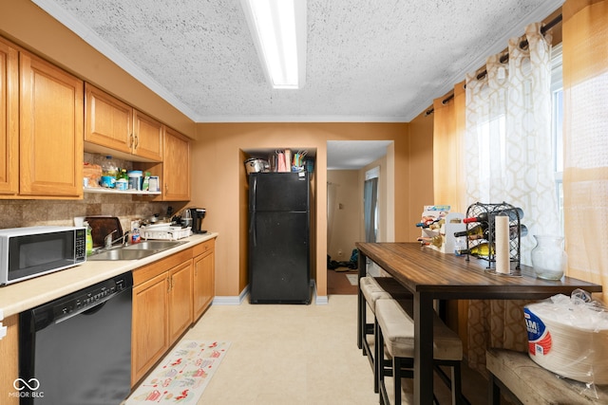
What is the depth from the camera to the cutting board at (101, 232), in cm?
220.9
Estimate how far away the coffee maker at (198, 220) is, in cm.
310.5
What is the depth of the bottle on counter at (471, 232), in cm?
150.2
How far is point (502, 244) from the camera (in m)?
1.190
